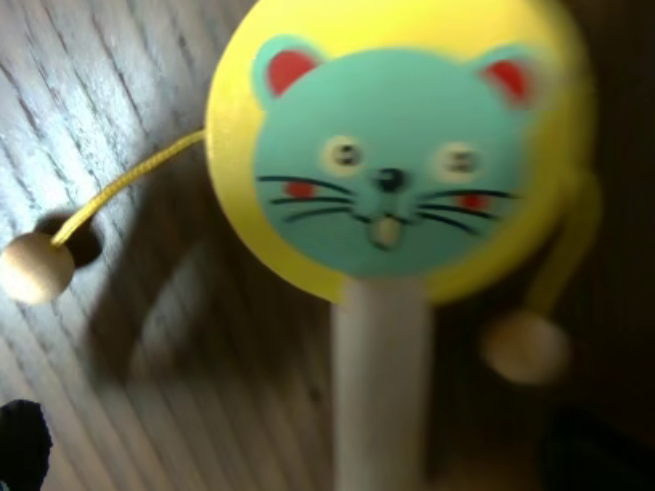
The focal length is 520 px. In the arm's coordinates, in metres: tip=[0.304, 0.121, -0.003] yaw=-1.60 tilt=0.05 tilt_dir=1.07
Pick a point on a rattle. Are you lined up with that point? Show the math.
Rattle: at (400, 116)
Where the gripper would land: (282, 394)
Error right in the image ≈ 0.016 m
Error up in the image ≈ 0.057 m
Image right, in the arm's axes = (cos(yaw), sin(yaw)) = (cos(-1.60), sin(-1.60)) = (-0.029, -1.000)
Image up, in the arm's axes = (-sin(yaw), cos(yaw)) = (1.000, -0.029)
Move = error right × image right + error up × image up = 0.016 × (-0.029, -1.000) + 0.057 × (1.000, -0.029) = (0.057, -0.018) m
Goal = tip + move = (0.304, 0.121) + (0.057, -0.018) = (0.361, 0.103) m
Distance to move = √(0.057² + (-0.018)²) = 0.060 m
Lined up (within 0.02 m)? 0.060 ≥ 0.02, so no
